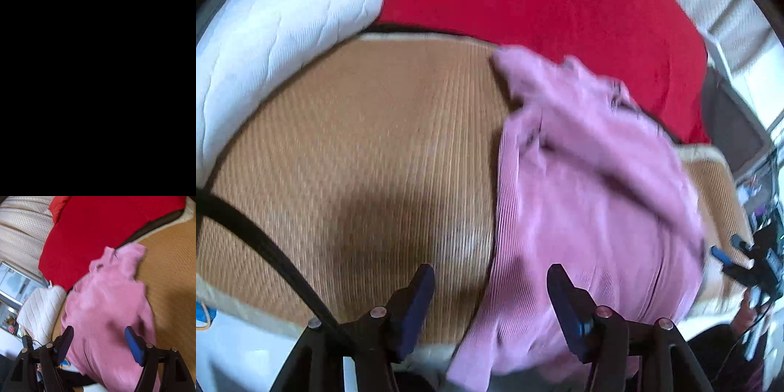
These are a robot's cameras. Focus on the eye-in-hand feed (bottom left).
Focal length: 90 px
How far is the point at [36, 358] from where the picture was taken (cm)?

5.3 cm

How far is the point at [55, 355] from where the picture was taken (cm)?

6.1 cm

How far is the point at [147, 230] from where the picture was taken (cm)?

28.5 cm

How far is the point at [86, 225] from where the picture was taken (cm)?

43.1 cm

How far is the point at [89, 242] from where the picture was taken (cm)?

47.3 cm

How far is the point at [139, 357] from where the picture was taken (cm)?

6.2 cm

